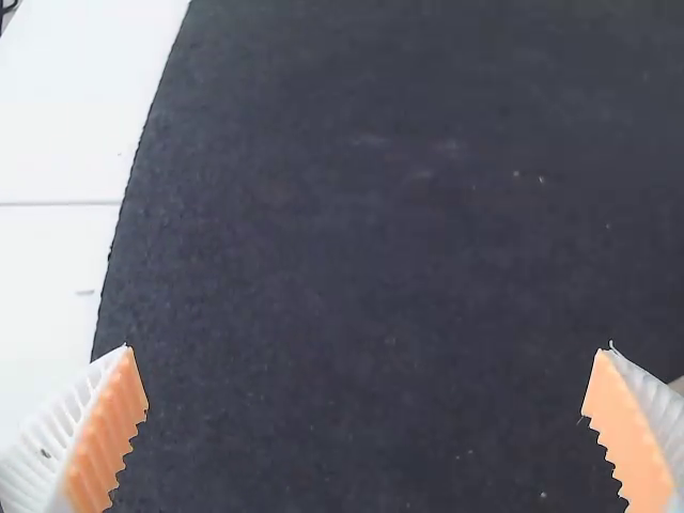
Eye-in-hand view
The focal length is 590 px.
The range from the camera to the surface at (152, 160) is 41cm.
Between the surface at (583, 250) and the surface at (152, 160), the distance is 32cm.
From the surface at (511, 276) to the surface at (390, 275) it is 8cm.
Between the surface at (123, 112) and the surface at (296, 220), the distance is 19cm.
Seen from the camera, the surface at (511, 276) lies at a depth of 39cm.
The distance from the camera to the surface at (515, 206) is 41cm.
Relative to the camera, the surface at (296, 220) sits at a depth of 40cm.
